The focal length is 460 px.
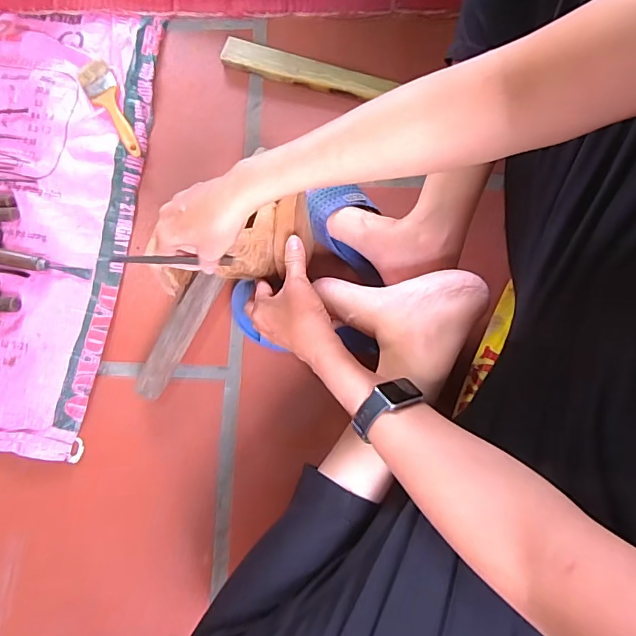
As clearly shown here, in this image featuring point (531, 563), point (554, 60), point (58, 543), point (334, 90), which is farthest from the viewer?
point (334, 90)

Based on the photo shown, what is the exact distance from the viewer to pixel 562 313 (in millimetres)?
369

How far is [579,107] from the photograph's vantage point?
27.0 centimetres

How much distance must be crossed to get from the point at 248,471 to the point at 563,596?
351 millimetres

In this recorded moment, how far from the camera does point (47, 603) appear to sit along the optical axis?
0.54 metres

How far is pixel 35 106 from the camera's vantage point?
0.62 m

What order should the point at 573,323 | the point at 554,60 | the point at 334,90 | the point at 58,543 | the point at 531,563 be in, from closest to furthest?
1. the point at 554,60
2. the point at 531,563
3. the point at 573,323
4. the point at 58,543
5. the point at 334,90

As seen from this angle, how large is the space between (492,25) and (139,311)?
50.9 centimetres

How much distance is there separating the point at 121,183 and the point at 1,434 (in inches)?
13.72

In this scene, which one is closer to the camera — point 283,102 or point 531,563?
point 531,563

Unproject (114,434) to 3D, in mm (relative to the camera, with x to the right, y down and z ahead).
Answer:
(-249, 141, 566)

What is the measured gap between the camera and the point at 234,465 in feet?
1.82

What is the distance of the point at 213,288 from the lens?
558 millimetres

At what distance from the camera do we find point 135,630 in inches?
20.79

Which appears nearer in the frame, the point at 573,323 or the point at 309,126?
the point at 573,323

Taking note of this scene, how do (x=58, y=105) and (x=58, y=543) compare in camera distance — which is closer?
(x=58, y=543)

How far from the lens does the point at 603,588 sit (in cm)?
26.6

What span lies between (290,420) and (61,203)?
1.400 ft

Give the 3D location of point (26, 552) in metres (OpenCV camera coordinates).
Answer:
(-0.337, 0.269, 0.543)

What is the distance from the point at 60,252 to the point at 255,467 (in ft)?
1.25

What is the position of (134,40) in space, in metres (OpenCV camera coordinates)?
(-0.272, -0.409, 0.637)

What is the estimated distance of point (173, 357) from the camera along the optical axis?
547 millimetres
